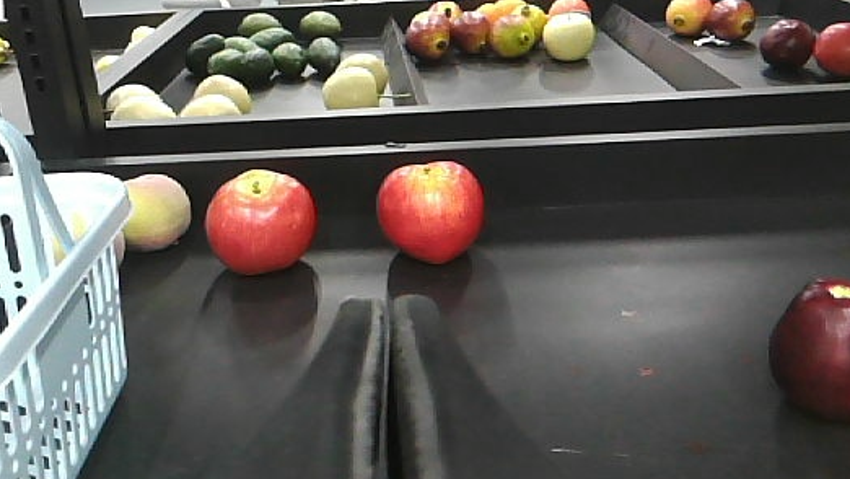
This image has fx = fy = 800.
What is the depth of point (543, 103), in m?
0.923
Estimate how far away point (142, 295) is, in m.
0.716
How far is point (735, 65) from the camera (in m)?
1.254
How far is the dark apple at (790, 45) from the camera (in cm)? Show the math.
Physical size ≈ 7.0 cm
Edge pixels: (771, 26), (805, 61)
Apparent size = √((805 - 771)² + (61 - 26)²) = 49 px
Distance from the camera = focal length · physical size / apparent size = 800 · 7.0 / 49 = 114.3 cm
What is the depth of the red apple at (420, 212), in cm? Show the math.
Physical size ≈ 9.6 cm
Edge pixels: (376, 212), (482, 212)
Apparent size = 482 - 376 = 106 px
Distance from the camera = focal length · physical size / apparent size = 800 · 9.6 / 106 = 72.5 cm
